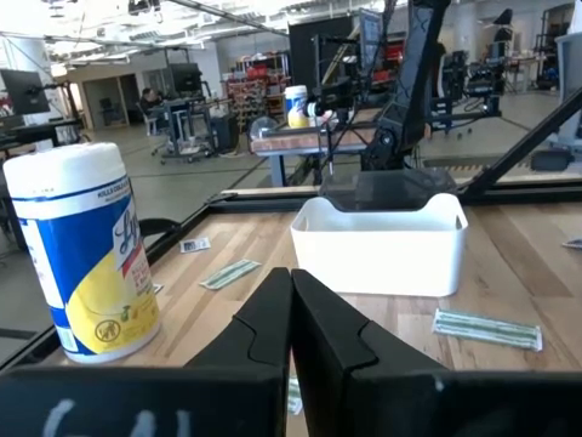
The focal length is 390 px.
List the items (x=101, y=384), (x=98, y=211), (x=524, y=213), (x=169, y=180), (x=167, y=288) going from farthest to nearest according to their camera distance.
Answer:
(x=169, y=180)
(x=524, y=213)
(x=167, y=288)
(x=98, y=211)
(x=101, y=384)

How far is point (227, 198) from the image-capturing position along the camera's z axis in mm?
841

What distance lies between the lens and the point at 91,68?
15.619ft

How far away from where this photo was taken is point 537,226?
592mm

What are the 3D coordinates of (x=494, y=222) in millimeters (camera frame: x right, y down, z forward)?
(308, 7, 622)

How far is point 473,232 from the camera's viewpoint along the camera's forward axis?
59.6 cm

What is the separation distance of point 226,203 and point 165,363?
1.560 feet

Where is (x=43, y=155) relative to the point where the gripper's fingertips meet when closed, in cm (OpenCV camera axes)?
(-21.6, -7.4, 21.3)

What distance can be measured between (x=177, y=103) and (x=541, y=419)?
16.817ft

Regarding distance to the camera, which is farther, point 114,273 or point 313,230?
point 313,230

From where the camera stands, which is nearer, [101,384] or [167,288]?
[101,384]

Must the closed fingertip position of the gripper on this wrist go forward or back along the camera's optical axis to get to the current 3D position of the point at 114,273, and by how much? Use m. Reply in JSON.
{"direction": "forward", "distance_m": 0.253}

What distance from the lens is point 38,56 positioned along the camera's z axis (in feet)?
14.784

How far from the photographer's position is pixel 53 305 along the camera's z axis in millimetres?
357

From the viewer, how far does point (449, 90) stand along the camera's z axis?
151.62 inches

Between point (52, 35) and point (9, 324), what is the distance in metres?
3.919

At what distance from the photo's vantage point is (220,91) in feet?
16.408

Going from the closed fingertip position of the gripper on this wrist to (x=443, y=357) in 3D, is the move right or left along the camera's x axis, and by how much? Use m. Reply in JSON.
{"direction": "right", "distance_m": 0.131}

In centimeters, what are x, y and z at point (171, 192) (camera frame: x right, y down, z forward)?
(-112.0, -24.4, 359.4)

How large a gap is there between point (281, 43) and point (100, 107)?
2.493 metres

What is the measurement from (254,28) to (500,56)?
2.821 metres

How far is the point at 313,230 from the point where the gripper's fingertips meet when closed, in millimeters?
439

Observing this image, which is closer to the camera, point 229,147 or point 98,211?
point 98,211

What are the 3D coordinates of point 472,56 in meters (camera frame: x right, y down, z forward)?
(1.907, -1.715, 4.307)

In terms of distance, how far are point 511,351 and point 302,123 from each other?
5.347 ft

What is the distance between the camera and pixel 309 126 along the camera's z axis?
6.030ft

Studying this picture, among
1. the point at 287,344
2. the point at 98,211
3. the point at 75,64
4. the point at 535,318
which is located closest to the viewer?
the point at 287,344
